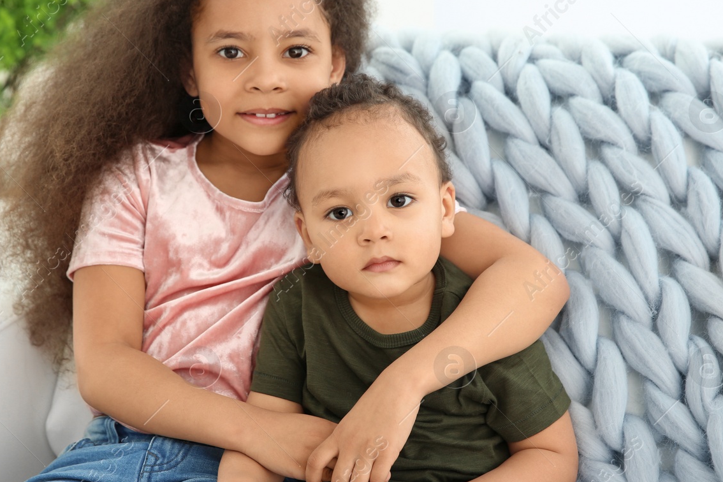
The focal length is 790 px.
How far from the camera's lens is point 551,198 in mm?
900

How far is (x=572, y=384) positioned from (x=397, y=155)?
0.31 metres

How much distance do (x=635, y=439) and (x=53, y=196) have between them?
2.41 ft

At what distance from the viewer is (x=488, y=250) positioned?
89 cm

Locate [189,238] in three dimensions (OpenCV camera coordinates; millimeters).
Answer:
(-213, -3, 973)

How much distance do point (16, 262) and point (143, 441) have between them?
13.6 inches

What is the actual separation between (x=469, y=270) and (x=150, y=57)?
1.61 ft

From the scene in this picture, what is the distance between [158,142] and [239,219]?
166mm

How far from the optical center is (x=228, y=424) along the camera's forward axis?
0.82 metres

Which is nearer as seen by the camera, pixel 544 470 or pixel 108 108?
pixel 544 470

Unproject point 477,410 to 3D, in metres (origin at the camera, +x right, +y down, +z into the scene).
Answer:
(0.12, 0.18, 0.83)

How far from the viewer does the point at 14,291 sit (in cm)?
103

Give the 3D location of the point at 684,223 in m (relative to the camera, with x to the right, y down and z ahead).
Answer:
(0.33, -0.02, 0.83)

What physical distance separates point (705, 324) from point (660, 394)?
0.28ft

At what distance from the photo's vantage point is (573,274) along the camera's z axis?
885mm

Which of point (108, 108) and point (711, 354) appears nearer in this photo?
point (711, 354)

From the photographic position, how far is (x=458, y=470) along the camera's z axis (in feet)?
2.67

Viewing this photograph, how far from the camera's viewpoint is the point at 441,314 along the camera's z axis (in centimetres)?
86

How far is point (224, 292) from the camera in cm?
96

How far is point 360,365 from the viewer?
2.80 feet

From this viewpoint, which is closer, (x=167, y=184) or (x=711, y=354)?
(x=711, y=354)
